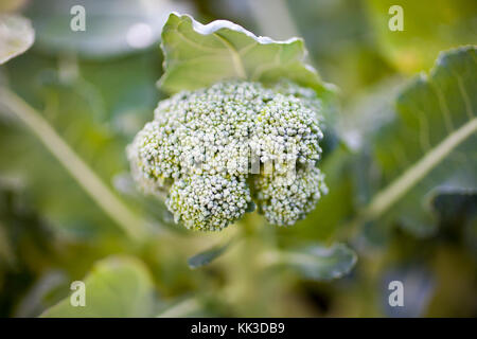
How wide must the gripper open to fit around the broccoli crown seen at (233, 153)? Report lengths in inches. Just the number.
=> 3.3
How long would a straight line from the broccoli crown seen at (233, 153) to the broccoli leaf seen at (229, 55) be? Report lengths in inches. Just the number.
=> 2.0
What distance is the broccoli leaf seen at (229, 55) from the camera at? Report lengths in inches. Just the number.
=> 11.9
